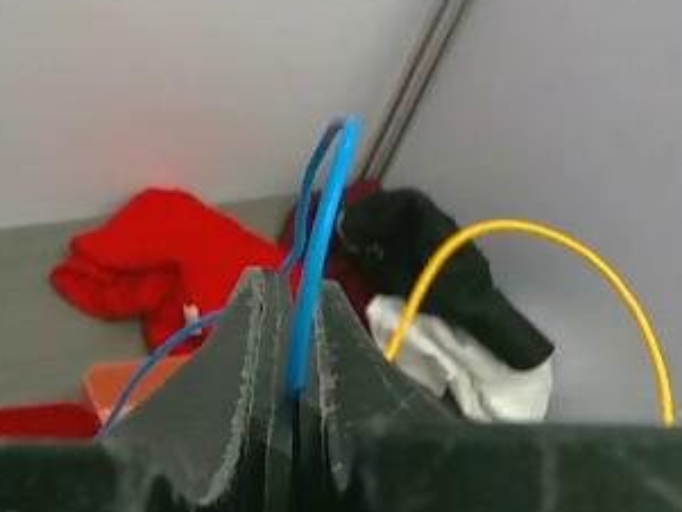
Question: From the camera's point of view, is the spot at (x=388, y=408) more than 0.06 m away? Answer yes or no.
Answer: Yes.

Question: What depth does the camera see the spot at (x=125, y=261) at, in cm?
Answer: 84.9 cm.

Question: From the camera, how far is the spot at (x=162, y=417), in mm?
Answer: 85 mm.

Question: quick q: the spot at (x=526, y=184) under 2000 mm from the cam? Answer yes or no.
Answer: Yes.

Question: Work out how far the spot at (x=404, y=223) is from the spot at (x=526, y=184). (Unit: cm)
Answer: 17.1 cm.

